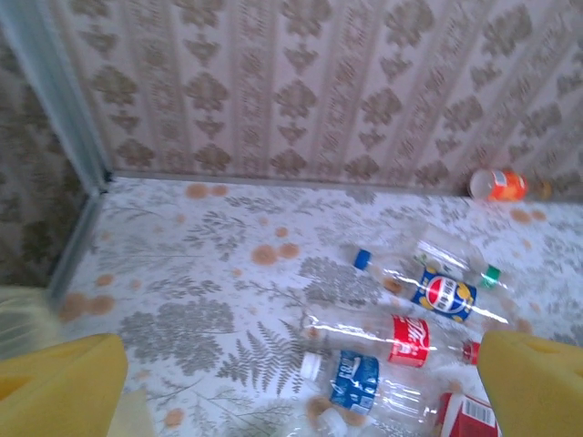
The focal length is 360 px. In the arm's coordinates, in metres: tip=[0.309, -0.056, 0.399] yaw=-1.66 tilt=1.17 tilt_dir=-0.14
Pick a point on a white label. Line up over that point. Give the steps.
White label: at (478, 411)
Going straight down, the gripper lands: below the image
Error right in the image ≈ 0.234 m
Error up in the image ≈ 0.057 m
Image right, in the arm's axes = (cos(yaw), sin(yaw)) = (cos(-1.66), sin(-1.66)) = (-0.089, -0.996)
Image up, in the arm's axes = (-sin(yaw), cos(yaw)) = (0.996, -0.089)
Move = error right × image right + error up × image up = 0.234 × (-0.089, -0.996) + 0.057 × (0.996, -0.089) = (0.036, -0.238) m
Goal = tip + move = (0.309, -0.056) + (0.036, -0.238) = (0.345, -0.294) m
Length of the move = √(0.036² + (-0.238)²) = 0.241 m
Lined up already (within 0.02 m)? 0.241 ≥ 0.02, so no
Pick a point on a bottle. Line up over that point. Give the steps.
Bottle: at (397, 339)
Going straight down, the gripper lands: below the image
Error right in the image ≈ 0.159 m
Error up in the image ≈ 0.139 m
Image right, in the arm's axes = (cos(yaw), sin(yaw)) = (cos(-1.66), sin(-1.66)) = (-0.089, -0.996)
Image up, in the arm's axes = (-sin(yaw), cos(yaw)) = (0.996, -0.089)
Move = error right × image right + error up × image up = 0.159 × (-0.089, -0.996) + 0.139 × (0.996, -0.089) = (0.124, -0.171) m
Goal = tip + move = (0.309, -0.056) + (0.124, -0.171) = (0.433, -0.227) m
Length of the move = √(0.124² + (-0.171)²) = 0.211 m
Lined up already (within 0.02 m)? 0.211 ≥ 0.02, so no
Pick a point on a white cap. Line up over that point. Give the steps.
White cap: at (312, 360)
Going straight down, the gripper lands: below the image
Error right in the image ≈ 0.055 m
Error up in the image ≈ 0.116 m
Image right, in the arm's axes = (cos(yaw), sin(yaw)) = (cos(-1.66), sin(-1.66)) = (-0.089, -0.996)
Image up, in the arm's axes = (-sin(yaw), cos(yaw)) = (0.996, -0.089)
Move = error right × image right + error up × image up = 0.055 × (-0.089, -0.996) + 0.116 × (0.996, -0.089) = (0.111, -0.065) m
Goal = tip + move = (0.309, -0.056) + (0.111, -0.065) = (0.420, -0.121) m
Length of the move = √(0.111² + (-0.065)²) = 0.129 m
Lined up already (within 0.02 m)? 0.129 ≥ 0.02, so no
